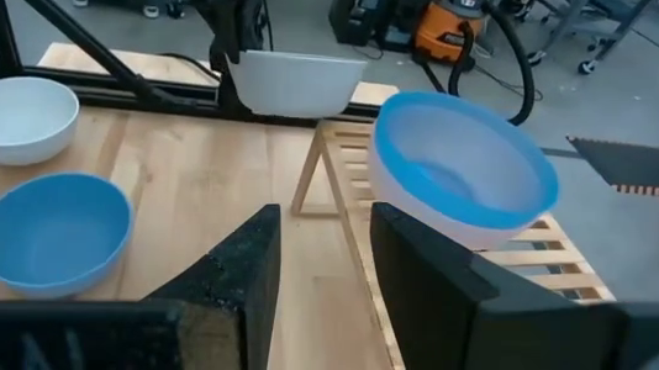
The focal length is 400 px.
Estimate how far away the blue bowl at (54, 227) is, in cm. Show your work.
Actual size ≈ 15.2 cm
Edge pixels: (21, 293), (86, 174)
Size in pixels = sqrt((86 - 21)^2 + (293 - 174)^2) = 136 px
Depth = focal length * actual size / size in pixels = 400 * 15.2 / 136 = 44.7 cm
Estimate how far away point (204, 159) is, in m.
0.64
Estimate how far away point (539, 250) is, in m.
0.41
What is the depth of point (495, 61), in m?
3.17
